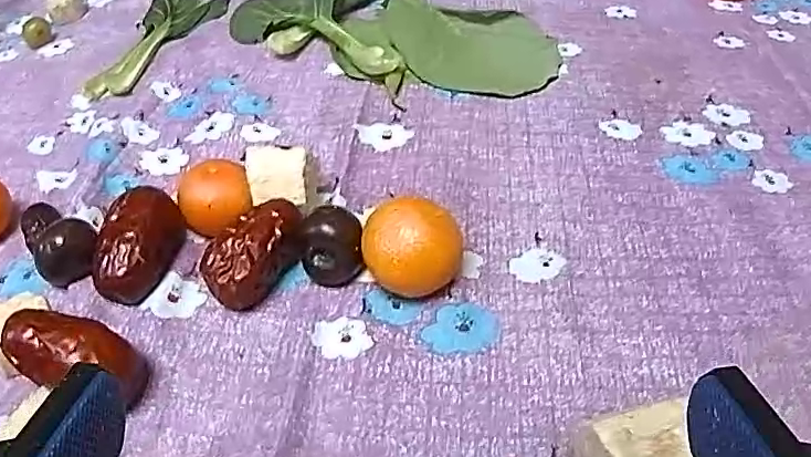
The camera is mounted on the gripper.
Q1. In a y-up frame laid over the photo, is the y component of the offset vector from the small orange near (x=210, y=189) toward the dark date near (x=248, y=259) positive or negative? Answer in JSON.
A1. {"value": "negative"}

Q2. Treated as a south-up map, would the small orange near (x=210, y=189) lie to the north of the dark date? Answer in JSON.
A2. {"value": "no"}

